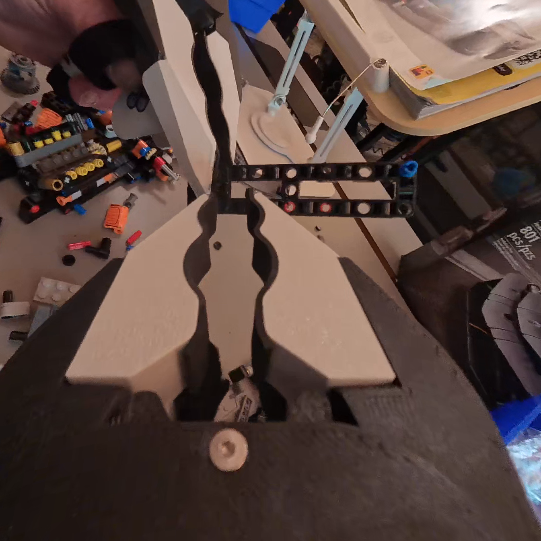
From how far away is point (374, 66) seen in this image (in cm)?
29.1

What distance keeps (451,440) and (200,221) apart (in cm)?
8.4

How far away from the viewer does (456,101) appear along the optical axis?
0.277 metres

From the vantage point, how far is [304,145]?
510 mm

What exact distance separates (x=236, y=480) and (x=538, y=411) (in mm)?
349

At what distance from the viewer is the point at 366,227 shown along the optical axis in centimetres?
51.7

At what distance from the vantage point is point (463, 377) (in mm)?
73

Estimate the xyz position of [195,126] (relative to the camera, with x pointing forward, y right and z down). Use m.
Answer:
(0.138, -0.034, -0.067)

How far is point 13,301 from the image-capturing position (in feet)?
0.601

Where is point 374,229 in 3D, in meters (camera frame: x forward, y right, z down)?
(0.530, 0.160, -0.072)

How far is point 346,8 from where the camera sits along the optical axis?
0.318m

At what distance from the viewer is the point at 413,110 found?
28.7 centimetres

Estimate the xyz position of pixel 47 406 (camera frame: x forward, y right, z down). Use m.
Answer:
(0.058, -0.040, 0.024)

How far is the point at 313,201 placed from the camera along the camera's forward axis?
0.144 m
